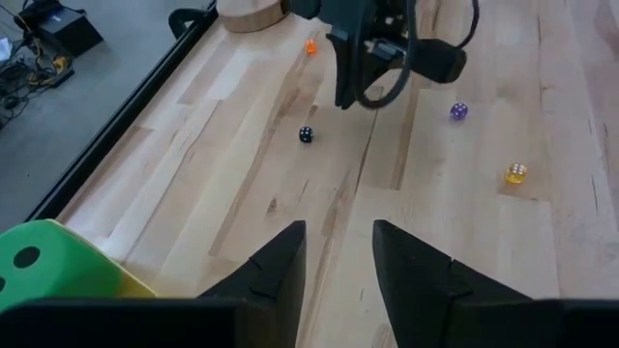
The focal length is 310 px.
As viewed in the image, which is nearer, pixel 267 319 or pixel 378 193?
pixel 267 319

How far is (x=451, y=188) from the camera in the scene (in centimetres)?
30.8

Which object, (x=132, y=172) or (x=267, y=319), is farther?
(x=132, y=172)

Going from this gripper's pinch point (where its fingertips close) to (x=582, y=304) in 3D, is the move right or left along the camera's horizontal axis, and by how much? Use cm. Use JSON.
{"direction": "right", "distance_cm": 2.1}

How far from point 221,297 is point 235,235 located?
27.7cm

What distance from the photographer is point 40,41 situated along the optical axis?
2901mm

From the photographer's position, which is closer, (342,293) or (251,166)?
(342,293)

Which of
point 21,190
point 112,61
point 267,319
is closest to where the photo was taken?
point 267,319

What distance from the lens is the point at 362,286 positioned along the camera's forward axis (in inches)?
10.67

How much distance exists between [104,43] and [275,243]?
3.533 meters

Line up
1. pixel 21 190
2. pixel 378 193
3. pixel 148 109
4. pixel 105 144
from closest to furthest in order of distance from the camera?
1. pixel 378 193
2. pixel 105 144
3. pixel 148 109
4. pixel 21 190

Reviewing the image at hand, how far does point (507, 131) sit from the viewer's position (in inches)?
13.13

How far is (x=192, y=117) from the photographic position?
1.478ft

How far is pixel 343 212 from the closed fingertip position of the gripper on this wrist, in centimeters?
20.9

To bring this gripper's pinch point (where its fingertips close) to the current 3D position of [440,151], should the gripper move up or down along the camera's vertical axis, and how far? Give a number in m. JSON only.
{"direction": "up", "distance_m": 0.046}

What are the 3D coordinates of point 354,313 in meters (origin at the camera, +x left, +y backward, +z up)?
(-0.035, -0.260, -0.114)

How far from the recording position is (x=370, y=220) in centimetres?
30.5

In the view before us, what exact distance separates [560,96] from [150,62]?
9.029 ft

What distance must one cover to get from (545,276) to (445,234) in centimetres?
7.9

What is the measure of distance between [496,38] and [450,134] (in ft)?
0.621

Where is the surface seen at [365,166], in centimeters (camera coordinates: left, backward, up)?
(-5.8, -34.3, 1.1)

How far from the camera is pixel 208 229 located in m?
0.335

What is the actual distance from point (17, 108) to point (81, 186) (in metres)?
2.971

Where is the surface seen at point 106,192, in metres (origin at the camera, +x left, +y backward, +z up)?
(0.263, -0.397, -0.021)

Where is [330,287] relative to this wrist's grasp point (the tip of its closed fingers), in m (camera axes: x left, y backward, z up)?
(-0.006, -0.167, -0.079)

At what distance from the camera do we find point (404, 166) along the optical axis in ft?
1.092

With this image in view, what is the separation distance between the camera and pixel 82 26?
2733 mm
